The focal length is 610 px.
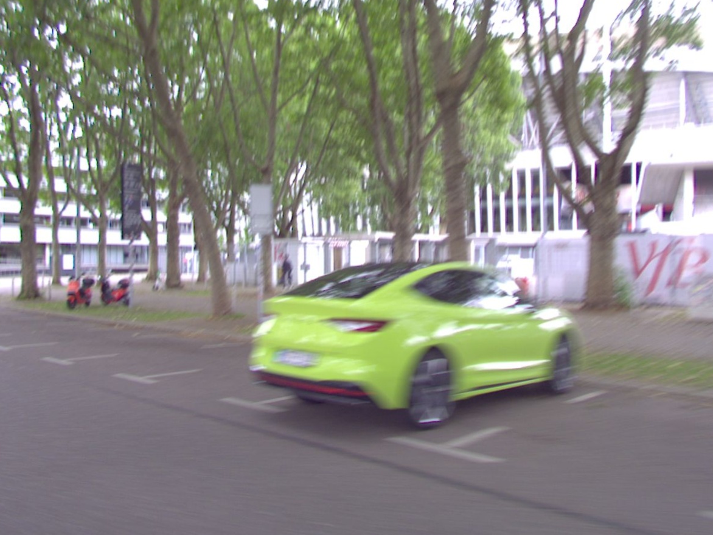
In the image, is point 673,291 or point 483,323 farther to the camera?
point 673,291

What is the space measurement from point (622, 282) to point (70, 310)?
18274mm

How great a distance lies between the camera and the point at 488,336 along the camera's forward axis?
250 inches

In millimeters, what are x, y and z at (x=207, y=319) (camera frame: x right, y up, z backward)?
(-4195, -1418, -17060)

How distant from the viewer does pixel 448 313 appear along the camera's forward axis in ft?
19.6

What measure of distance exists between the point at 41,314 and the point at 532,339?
1977cm

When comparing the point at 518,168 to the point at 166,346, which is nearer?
the point at 166,346

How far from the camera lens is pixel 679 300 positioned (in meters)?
21.0

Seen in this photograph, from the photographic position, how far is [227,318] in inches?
655

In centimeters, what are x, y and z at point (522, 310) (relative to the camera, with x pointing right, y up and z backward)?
(192, -49, -709)

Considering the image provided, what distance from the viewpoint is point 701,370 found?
9291 millimetres

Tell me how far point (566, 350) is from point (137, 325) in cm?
1313

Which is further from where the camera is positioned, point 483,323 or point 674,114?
point 674,114

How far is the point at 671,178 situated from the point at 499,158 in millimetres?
16487

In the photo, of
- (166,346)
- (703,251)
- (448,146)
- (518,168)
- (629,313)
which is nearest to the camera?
(448,146)

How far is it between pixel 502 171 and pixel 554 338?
177 ft

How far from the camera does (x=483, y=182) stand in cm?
6132

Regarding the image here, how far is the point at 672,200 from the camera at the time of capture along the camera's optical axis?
60.8m

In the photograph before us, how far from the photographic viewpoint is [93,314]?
68.1 ft

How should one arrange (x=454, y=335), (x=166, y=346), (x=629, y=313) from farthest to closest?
(x=629, y=313)
(x=166, y=346)
(x=454, y=335)

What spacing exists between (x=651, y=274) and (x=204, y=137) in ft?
59.9

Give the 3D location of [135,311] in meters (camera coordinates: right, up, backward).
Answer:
(-7.79, -1.51, -21.32)

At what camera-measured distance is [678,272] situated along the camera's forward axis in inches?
828
